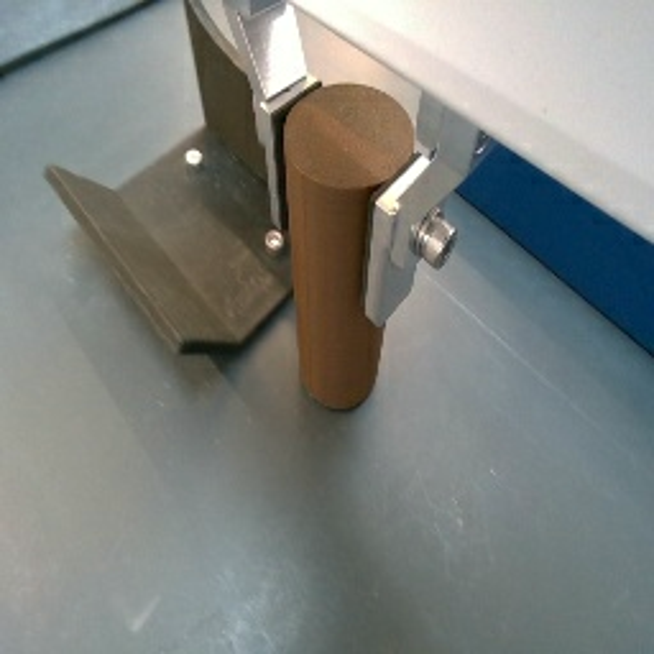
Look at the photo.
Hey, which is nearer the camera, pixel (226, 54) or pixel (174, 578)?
pixel (174, 578)
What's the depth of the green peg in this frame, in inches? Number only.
Green peg not found.
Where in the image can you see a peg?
(341, 256)
